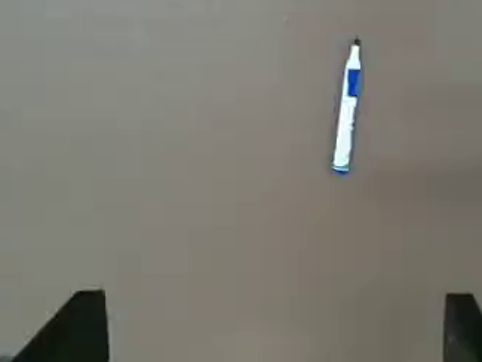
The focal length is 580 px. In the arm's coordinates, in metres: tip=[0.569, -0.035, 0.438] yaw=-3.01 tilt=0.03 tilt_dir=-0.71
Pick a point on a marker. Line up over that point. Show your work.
Marker: at (347, 110)
Spot straight below the gripper: (316, 118)
Gap right in the picture ≈ 0.031 m
Gap up in the picture ≈ 0.009 m
Picture right, in the arm's axes = (cos(yaw), sin(yaw)) = (cos(-3.01), sin(-3.01)) = (-0.991, -0.131)
Picture up, in the arm's axes = (-sin(yaw), cos(yaw)) = (0.131, -0.991)
Move = gap right * picture right + gap up * picture up = 0.031 * (-0.991, -0.131) + 0.009 * (0.131, -0.991) = (-0.030, -0.013) m
Target = tip + move = (0.569, -0.035) + (-0.030, -0.013) = (0.539, -0.048) m
Distance to move = sqrt((-0.030)^2 + (-0.013)^2) = 0.033 m
Lined up already (within 0.02 m)? 0.033 >= 0.02, so no
